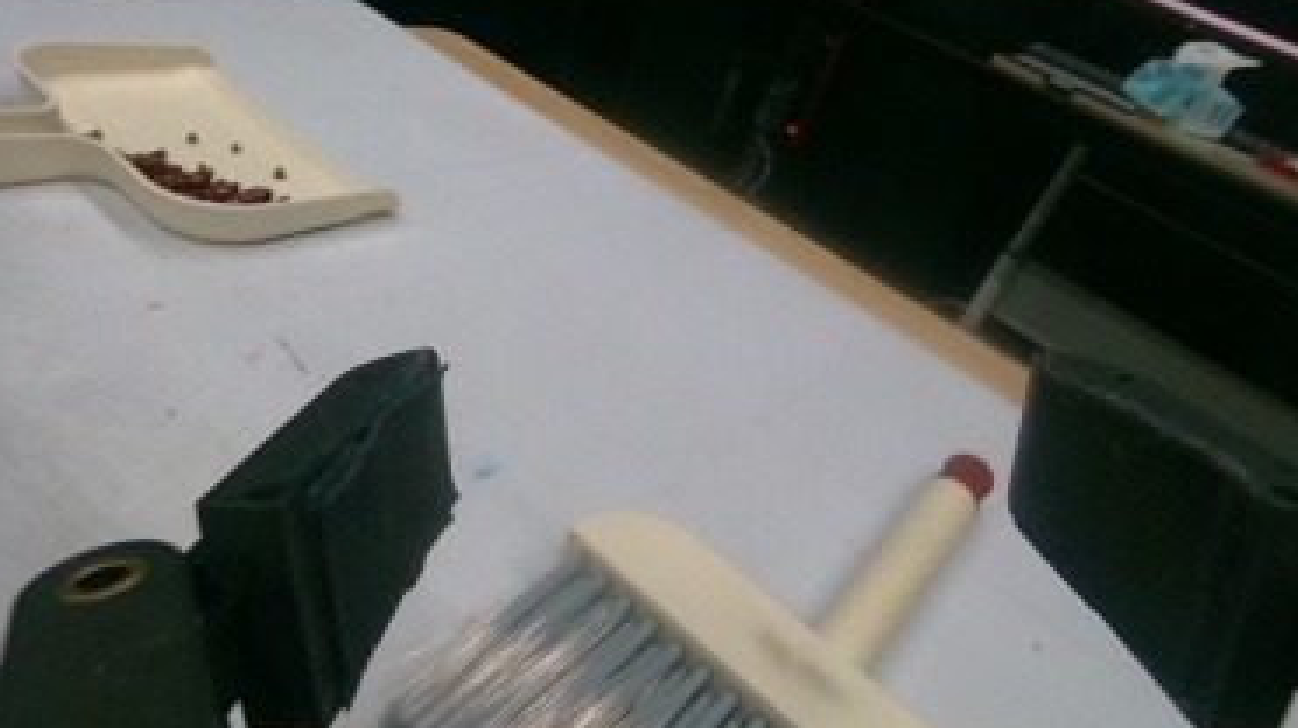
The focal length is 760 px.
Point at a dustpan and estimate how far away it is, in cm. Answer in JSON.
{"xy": [138, 99], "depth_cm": 39.2}
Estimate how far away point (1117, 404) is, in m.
0.081
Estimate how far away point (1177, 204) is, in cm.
138.3
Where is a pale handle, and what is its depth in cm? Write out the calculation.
Location: (858, 624)
Endpoints: (879, 543), (929, 581)
Span in the image = sqrt((929 - 879)^2 + (581 - 543)^2) = 63 px
Real span: about 2.0 cm
Distance from the camera = focal length * real span / span in the image = 760 * 2.0 / 63 = 24.1 cm
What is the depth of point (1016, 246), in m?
1.540
